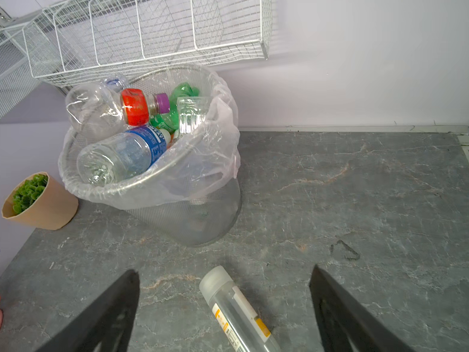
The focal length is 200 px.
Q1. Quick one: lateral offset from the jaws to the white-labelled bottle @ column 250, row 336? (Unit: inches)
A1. right: 1.6

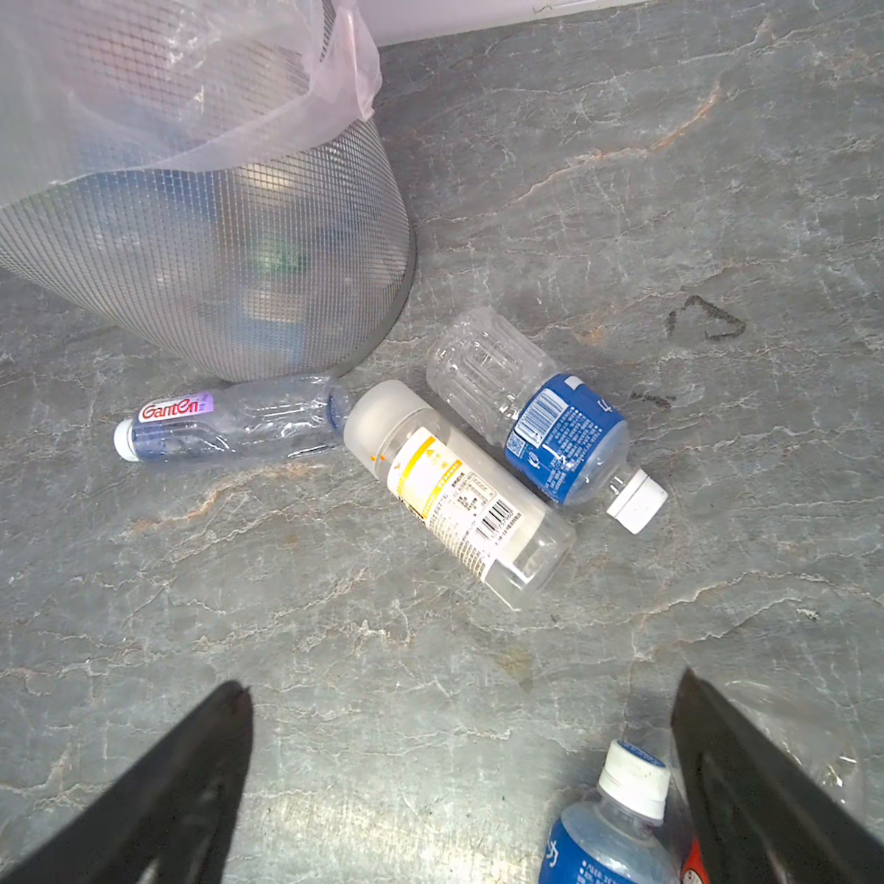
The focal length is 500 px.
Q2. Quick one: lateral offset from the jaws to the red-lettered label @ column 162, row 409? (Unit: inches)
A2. left: 8.5

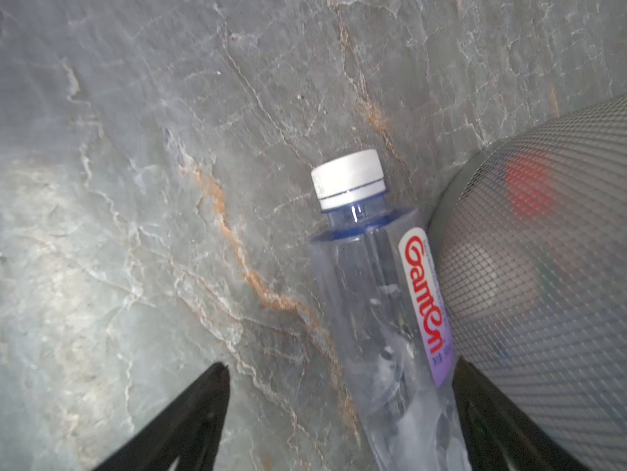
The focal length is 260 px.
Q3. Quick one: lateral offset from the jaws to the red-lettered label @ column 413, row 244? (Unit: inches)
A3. right: 1.2

